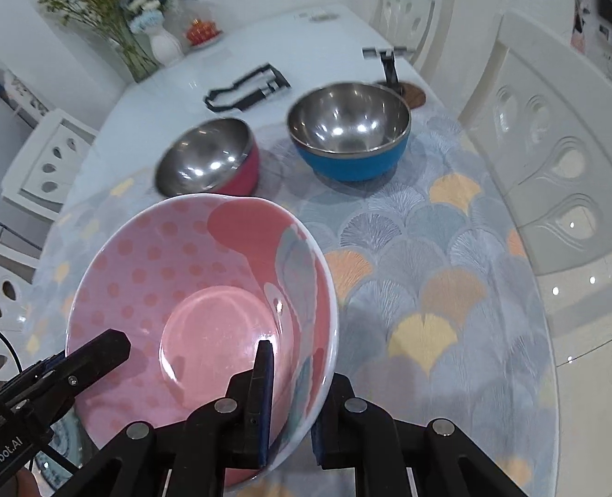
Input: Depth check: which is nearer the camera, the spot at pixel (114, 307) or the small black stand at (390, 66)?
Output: the spot at pixel (114, 307)
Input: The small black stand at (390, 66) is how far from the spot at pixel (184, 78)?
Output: around 53.8 cm
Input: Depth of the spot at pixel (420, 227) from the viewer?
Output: around 24.5 cm
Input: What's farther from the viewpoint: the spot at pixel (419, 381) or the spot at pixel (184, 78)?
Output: the spot at pixel (184, 78)
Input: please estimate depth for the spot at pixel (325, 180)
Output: around 29.4 cm
